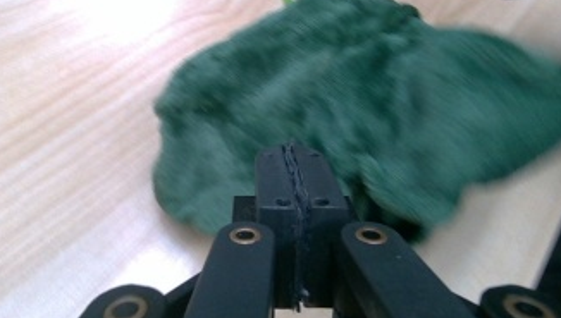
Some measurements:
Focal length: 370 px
Q: Length of the straight line joining the cloth seen at [363, 110] and the spot at pixel [121, 102] in cm? No need to be exact. Digits only.
A: 14
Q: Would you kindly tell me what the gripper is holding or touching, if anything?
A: The gripper's jaws look closed at or just above the soft fabric, but it isn't clear whether they are gripping it.
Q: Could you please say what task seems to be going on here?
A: The gripper seems to be handling a cloth on a table, perhaps to move or fold it, though the exact goal isn't clear.
Q: Find out if the cloth seen at [363, 110] is farther than 35 cm from the camera
Write 1 for yes and 0 for no.
A: 0
Q: Give the 3D distance separating the spot at pixel [30, 122] and the spot at pixel [276, 136]. Give it in cm. No need to be exact. Digits only.
A: 14
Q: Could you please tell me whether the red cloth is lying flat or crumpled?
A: It's crumpled, but green, not red.
Q: Using depth, how far is the spot at pixel [369, 236] from the spot at pixel [148, 31] in cm? No need to be exact. Digits only.
A: 22
